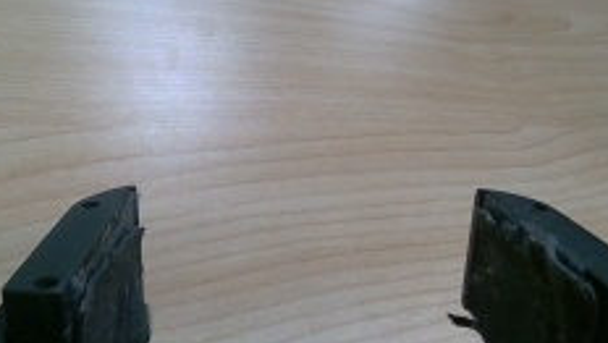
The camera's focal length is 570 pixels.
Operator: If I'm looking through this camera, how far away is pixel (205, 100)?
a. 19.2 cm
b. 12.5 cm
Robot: a
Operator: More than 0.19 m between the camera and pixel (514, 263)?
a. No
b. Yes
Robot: a
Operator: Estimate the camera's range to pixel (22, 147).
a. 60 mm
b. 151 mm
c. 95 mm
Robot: b
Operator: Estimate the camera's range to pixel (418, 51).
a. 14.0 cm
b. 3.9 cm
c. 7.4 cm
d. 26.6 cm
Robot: d
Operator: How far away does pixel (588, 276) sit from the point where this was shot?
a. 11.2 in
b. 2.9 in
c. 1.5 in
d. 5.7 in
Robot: b
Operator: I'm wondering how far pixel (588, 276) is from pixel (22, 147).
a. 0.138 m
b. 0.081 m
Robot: a
